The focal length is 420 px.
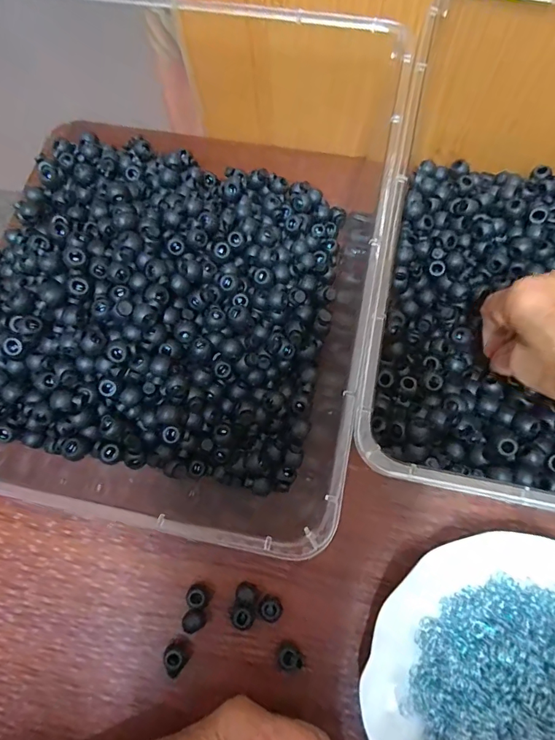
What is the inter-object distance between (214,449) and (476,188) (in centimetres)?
28.9

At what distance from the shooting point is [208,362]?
0.972 ft

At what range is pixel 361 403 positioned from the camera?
0.181m

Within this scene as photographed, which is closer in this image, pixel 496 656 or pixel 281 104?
pixel 496 656

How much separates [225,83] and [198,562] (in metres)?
0.383

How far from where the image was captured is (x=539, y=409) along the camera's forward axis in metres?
0.275

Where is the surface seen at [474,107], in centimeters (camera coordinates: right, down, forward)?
(15.5, -20.6, 32.9)

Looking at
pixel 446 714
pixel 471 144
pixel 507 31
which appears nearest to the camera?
pixel 446 714

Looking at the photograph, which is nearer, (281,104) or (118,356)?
(118,356)

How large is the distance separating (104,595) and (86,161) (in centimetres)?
33.9

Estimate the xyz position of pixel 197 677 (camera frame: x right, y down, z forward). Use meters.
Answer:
(-0.053, 0.202, 0.275)

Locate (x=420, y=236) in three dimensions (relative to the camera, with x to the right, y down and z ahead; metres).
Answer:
(0.113, -0.105, 0.330)

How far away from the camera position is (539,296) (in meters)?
0.227

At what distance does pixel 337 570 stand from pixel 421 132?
14.15 inches

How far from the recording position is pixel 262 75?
0.342 m

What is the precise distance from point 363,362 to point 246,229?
177 millimetres

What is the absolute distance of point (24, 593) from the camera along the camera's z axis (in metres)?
0.299

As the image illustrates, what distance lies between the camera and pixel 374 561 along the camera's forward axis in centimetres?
29.9

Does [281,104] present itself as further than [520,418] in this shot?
Yes

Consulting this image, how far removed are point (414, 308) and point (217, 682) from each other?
11.57 inches

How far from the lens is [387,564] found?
29.7 centimetres

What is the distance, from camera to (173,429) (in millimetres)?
280

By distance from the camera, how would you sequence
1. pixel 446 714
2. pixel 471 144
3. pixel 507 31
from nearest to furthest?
1. pixel 446 714
2. pixel 507 31
3. pixel 471 144
